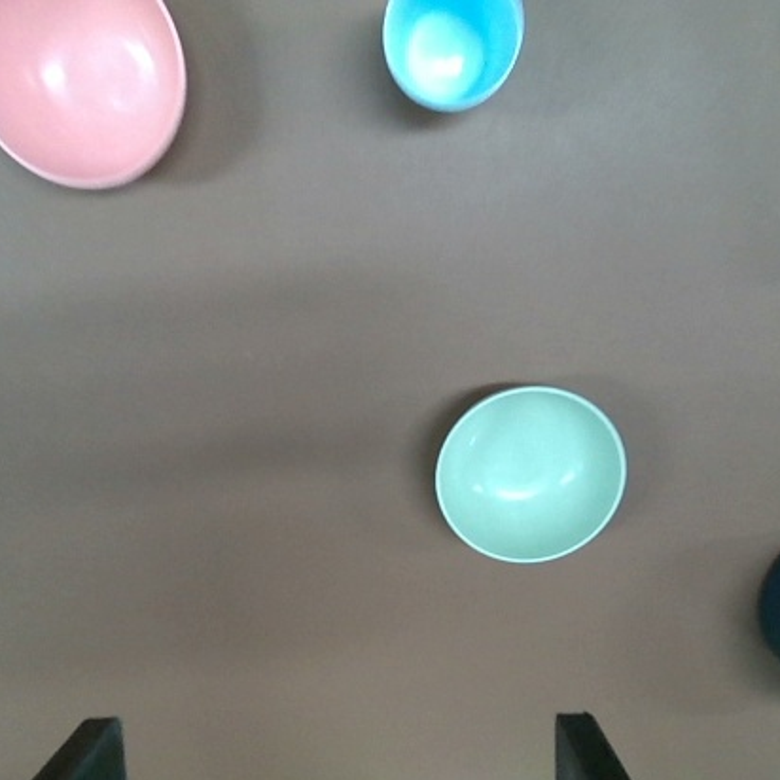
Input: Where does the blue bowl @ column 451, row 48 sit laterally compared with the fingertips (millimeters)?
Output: 53 to the right
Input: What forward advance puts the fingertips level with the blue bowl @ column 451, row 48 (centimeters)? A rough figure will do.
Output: 33
